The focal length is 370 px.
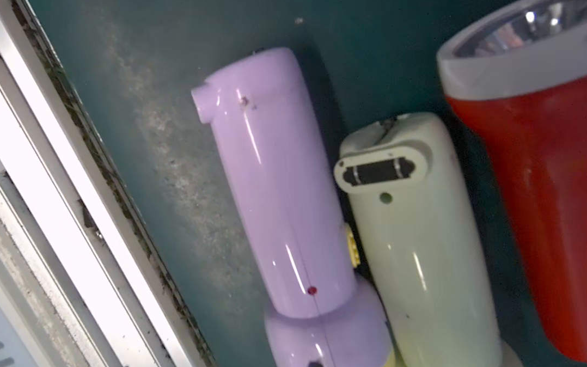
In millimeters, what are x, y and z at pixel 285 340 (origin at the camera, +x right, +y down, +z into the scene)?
(-4, 58, 147)

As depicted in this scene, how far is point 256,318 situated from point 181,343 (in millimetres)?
42

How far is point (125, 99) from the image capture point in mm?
148

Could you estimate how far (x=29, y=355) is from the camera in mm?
176

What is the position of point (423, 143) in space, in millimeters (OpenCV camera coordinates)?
(40, -12, 132)

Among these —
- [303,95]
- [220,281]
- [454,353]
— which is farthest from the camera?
[220,281]

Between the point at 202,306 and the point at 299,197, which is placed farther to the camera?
the point at 202,306

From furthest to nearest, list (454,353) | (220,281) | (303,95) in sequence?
(220,281) > (454,353) > (303,95)

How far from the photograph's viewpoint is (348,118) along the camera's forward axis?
159 millimetres

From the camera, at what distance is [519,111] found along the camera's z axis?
0.128m

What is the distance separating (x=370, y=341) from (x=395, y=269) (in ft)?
0.091

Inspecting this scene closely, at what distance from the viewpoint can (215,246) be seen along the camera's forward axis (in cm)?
16.8

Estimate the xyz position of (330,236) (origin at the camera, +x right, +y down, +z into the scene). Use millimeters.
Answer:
(11, 17, 136)

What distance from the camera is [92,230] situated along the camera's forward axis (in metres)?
0.166

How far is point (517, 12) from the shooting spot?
0.144 meters

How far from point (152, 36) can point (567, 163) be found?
0.147 m

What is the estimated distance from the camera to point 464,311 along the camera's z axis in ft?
0.476

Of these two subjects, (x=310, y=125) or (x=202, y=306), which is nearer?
(x=310, y=125)

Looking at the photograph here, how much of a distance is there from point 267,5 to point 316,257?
9.1 centimetres

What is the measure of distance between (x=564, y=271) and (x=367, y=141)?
0.257ft

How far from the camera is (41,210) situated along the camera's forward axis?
6.18 inches

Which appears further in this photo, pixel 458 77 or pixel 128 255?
pixel 128 255

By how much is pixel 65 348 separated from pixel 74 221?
71 mm
